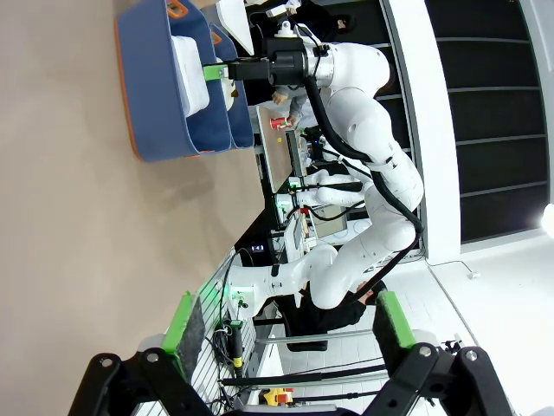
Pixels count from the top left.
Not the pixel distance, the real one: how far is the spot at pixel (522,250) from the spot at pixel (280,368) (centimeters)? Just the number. 416.4
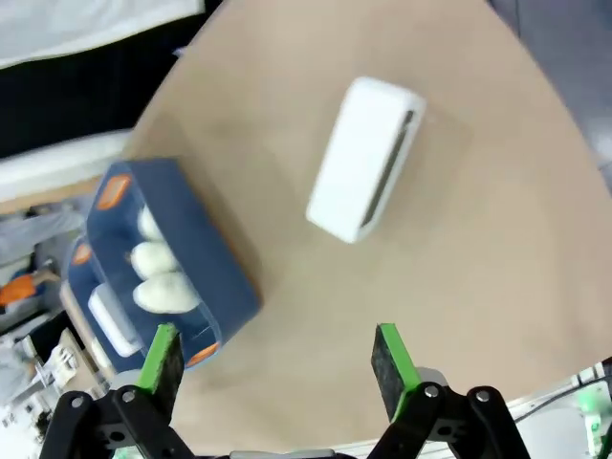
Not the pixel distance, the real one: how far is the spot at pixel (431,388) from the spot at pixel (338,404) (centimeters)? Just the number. 39.1
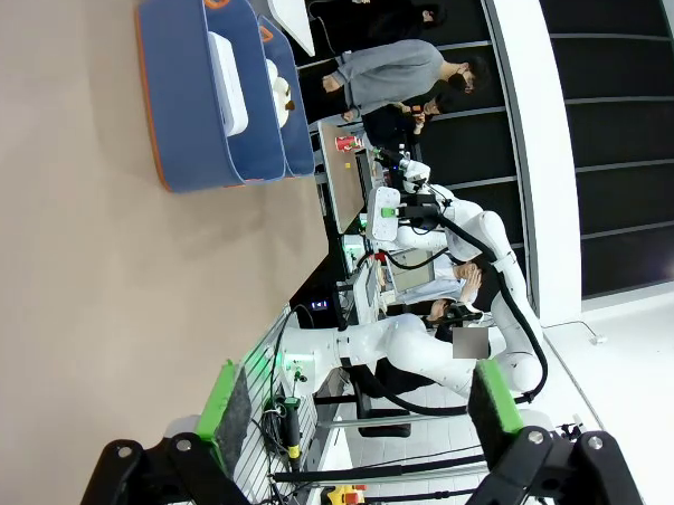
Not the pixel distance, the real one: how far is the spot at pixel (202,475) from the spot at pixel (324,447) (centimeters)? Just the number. 121.3
